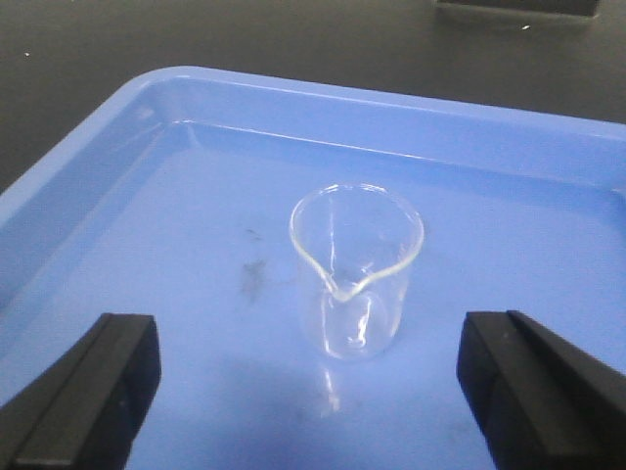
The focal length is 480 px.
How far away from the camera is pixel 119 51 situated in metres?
0.421

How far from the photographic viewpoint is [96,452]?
0.243 feet

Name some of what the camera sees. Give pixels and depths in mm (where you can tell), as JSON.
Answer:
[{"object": "small clear glass beaker", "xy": [357, 269]}, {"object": "blue plastic tray", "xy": [148, 255], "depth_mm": 252}]

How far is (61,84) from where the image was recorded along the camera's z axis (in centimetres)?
37.9

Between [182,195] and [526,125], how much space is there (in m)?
0.202

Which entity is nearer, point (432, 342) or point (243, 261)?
point (432, 342)

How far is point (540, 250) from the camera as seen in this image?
260 millimetres

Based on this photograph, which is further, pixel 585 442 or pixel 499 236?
pixel 499 236

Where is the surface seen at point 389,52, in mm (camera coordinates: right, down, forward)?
(65, -142, 417)

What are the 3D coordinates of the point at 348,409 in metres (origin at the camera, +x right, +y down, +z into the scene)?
(0.014, 0.076, 0.195)

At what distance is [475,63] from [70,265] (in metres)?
0.346

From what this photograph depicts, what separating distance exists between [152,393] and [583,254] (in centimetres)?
23.6

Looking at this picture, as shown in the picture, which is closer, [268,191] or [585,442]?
[585,442]

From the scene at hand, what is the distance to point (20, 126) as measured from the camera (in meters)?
0.336

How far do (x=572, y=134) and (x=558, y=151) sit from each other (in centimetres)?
1.2

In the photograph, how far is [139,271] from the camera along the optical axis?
0.244 m

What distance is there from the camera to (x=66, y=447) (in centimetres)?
6.8

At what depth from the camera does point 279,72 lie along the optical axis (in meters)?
0.386
